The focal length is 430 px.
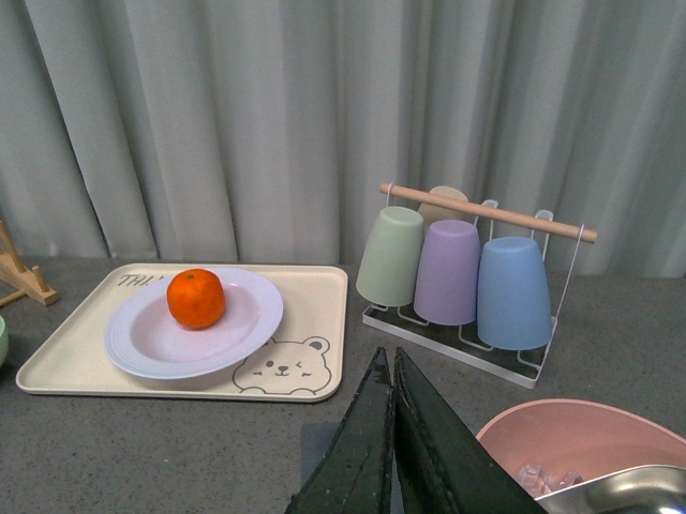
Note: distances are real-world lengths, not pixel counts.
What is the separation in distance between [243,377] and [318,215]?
291 mm

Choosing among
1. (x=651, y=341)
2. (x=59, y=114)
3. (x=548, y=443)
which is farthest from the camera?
(x=59, y=114)

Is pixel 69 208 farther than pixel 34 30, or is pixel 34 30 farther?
pixel 69 208

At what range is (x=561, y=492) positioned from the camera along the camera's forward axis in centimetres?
31.1

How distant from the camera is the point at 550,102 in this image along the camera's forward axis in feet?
1.926

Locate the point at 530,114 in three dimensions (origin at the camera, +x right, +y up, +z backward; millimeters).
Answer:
(267, 213, -607)

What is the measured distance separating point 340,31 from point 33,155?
1.642 ft

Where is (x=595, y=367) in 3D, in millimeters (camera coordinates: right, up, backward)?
(304, -127, -511)

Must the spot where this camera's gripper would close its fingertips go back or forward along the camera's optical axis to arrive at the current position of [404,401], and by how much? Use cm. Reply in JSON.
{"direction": "back", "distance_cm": 1.9}

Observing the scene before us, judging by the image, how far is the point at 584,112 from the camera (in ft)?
2.037

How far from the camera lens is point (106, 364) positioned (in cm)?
52.5

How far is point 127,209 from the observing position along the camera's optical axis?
0.692 m

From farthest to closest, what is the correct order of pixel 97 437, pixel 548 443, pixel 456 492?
1. pixel 97 437
2. pixel 548 443
3. pixel 456 492

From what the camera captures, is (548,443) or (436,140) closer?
(548,443)

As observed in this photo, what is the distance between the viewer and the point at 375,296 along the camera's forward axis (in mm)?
529

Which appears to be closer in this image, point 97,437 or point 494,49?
point 97,437

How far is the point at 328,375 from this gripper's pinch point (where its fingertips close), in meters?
0.419

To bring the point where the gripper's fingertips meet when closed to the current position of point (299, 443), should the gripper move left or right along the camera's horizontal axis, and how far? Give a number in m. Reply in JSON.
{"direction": "left", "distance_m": 0.052}

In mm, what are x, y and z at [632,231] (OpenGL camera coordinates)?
(468, 50, -684)

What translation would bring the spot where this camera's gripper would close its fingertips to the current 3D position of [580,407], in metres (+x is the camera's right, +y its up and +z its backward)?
(0.182, -0.094, -0.240)

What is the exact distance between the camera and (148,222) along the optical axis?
729mm

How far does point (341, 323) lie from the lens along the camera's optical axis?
0.583 metres

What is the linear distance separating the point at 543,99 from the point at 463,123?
0.111m

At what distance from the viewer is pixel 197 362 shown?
48.9cm

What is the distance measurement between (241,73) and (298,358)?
392 millimetres

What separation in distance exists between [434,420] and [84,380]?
0.546 metres
